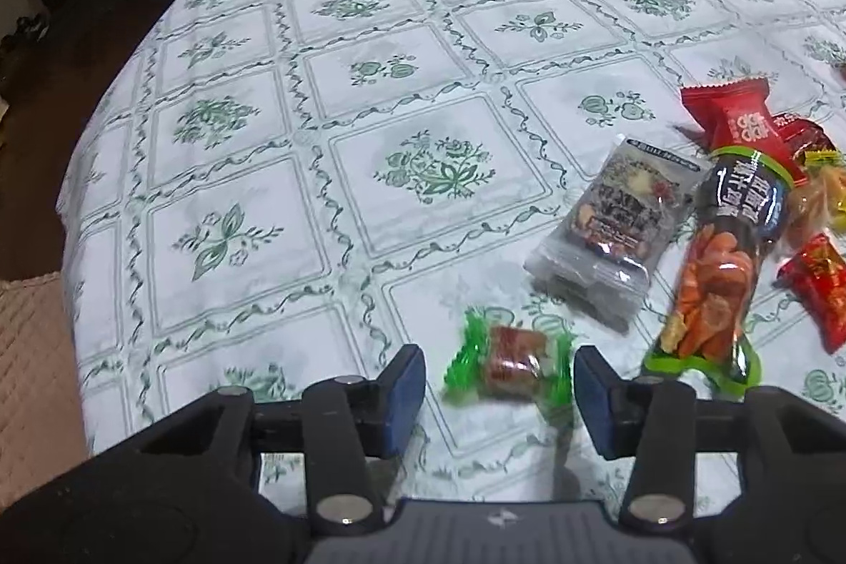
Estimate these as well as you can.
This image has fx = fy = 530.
To slide the grey nut packet near (611, 224) to the nearest side edge of the photo, which way should it move, left or right?
right
If someone viewed this photo upside down, would the green-wrapped candy near (511, 364) look higher than the long dried-vegetable pouch near (719, 274) to them?
yes
If the red sweet near (829, 292) must leave the photo by the nearest side, which way does it travel, left or right?
right
Left or right: which direction should I push the long dried-vegetable pouch near (719, 274) to close its gap with the photo's centre line?
left
From this camera angle, which side of the grey nut packet near (611, 224) should you search to find the red sweet near (829, 292): left or right?
right
Suppose the long dried-vegetable pouch near (719, 274) is to be moved into the green-wrapped candy near (511, 364)'s column of the photo. Is the needed shift toward the right?
no
